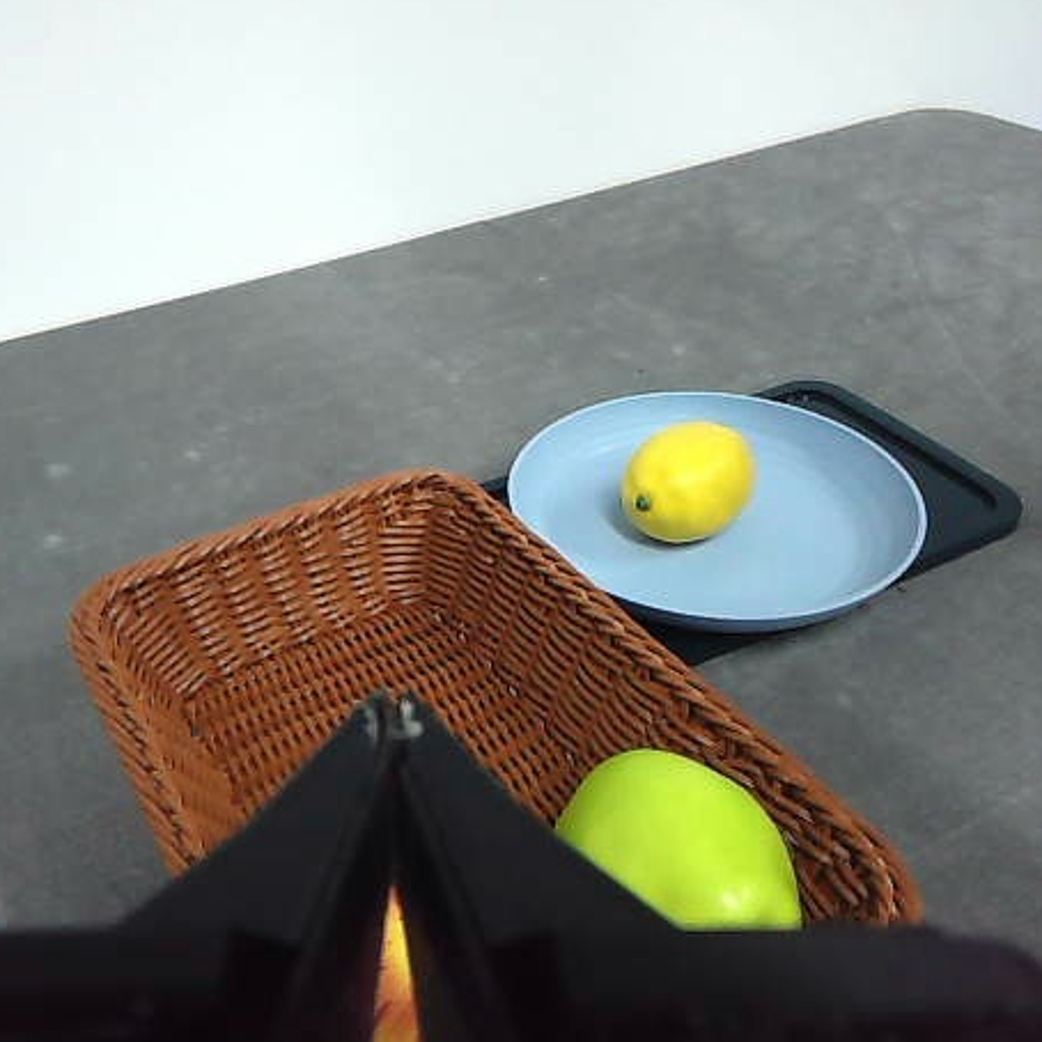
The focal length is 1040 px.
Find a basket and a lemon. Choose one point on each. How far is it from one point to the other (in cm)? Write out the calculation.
Basket: pixel (331, 611), depth ≈ 49.3 cm
Lemon: pixel (689, 483), depth ≈ 50.1 cm
Offset in the image plane ≈ 18.2 cm
Depth offset = 50.1 - 49.3 = 0.8 cm
Straight-line distance = √(offset in the image plane² + depth offset²) = √(18.2² + 0.8²) = 18.2 cm
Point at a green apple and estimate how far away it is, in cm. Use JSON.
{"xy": [678, 838], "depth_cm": 30.4}
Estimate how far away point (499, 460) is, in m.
0.615
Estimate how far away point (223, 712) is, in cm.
45.4
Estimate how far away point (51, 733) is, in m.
0.462
